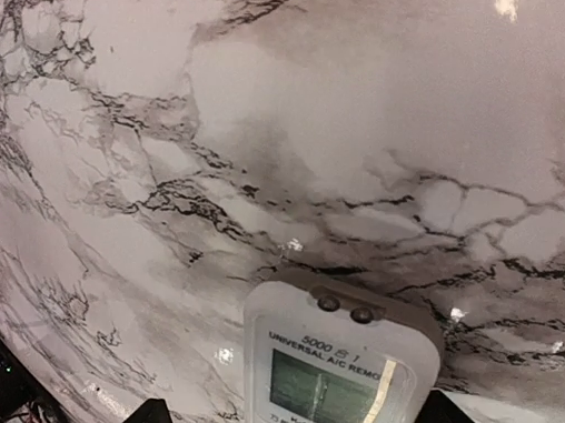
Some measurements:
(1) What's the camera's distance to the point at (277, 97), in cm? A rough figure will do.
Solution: About 9 cm
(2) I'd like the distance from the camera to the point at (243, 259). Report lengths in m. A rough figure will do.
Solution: About 0.12 m
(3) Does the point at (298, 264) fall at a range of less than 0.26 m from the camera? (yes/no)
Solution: Yes
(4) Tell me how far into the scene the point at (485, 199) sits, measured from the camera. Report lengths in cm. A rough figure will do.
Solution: About 7 cm
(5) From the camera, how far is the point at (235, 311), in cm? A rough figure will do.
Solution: About 13 cm
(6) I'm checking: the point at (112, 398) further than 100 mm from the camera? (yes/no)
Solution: Yes
